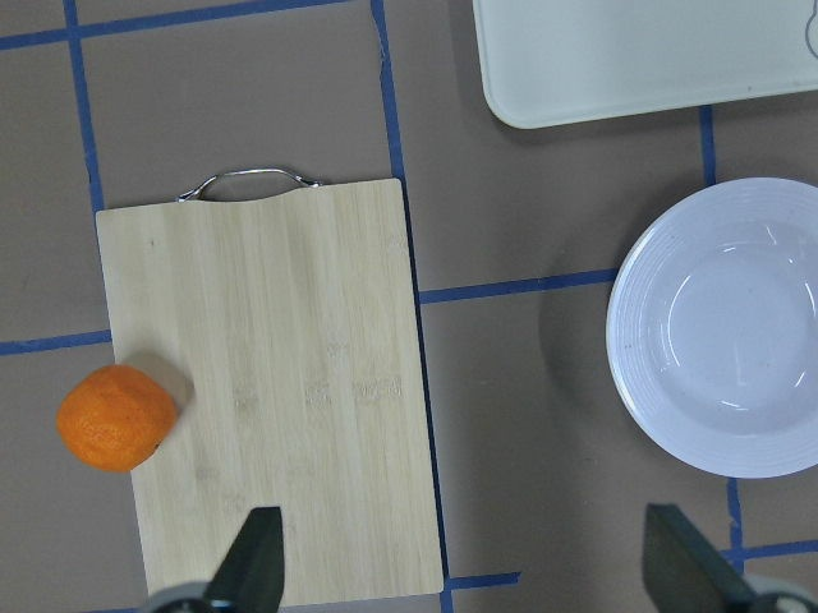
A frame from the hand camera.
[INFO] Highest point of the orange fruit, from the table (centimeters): 8
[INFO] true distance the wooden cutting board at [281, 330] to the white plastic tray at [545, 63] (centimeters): 29
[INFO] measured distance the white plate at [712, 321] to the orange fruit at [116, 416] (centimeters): 45
